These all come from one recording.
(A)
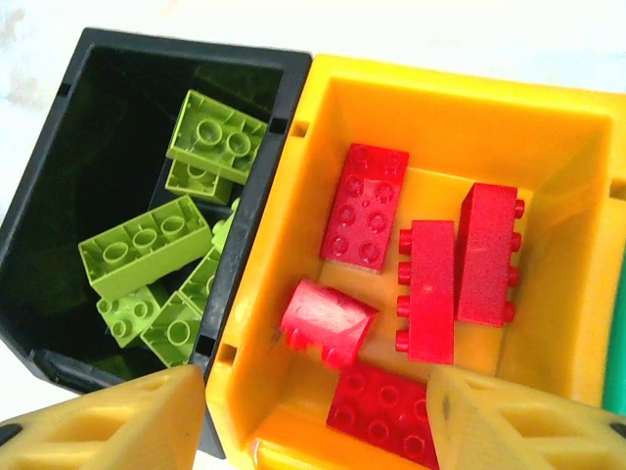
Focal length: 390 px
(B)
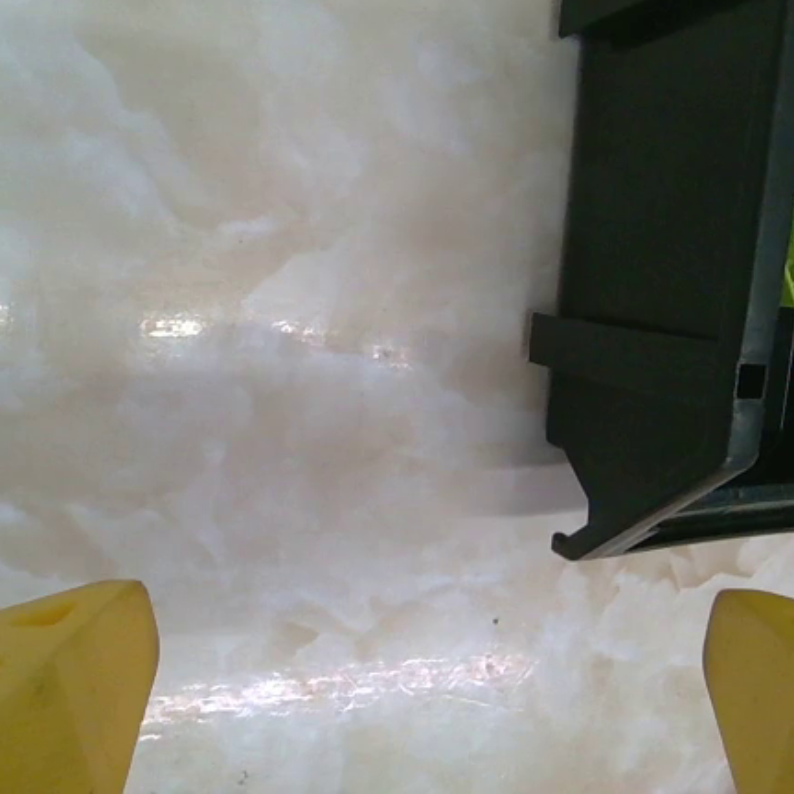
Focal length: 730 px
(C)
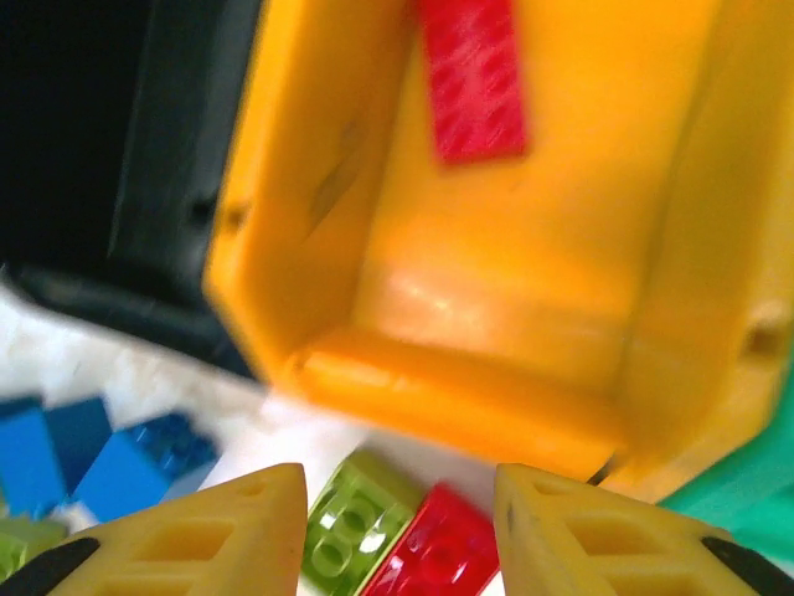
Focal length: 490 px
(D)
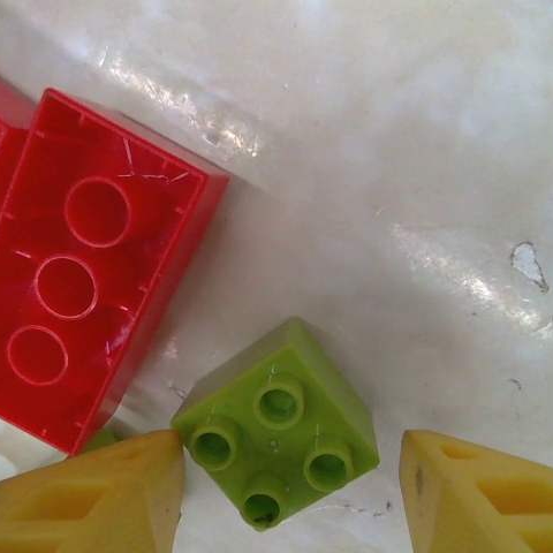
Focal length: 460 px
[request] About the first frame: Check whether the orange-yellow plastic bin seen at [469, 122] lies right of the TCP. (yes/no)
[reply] Yes
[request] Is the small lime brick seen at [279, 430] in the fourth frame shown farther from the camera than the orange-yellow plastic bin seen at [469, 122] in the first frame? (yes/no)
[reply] No
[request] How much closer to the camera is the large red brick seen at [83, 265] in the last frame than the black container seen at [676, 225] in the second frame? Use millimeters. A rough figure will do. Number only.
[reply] 79
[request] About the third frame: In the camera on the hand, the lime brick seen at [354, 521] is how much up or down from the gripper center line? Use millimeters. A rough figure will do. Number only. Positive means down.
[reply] 74
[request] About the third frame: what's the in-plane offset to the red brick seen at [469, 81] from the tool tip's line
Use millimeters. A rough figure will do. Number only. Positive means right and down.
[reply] [23, -69]
